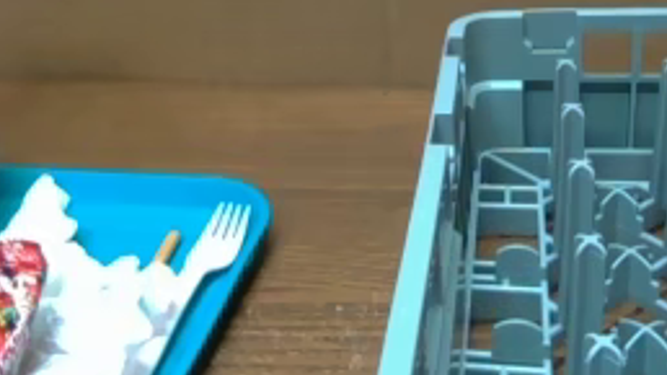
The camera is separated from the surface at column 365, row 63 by 637 mm.
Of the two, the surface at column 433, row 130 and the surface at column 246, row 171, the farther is the surface at column 246, row 171.
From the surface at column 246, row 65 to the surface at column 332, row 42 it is 75 mm.
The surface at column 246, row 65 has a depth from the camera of 664 mm.
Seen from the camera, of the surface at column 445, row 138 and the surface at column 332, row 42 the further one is the surface at column 332, row 42.
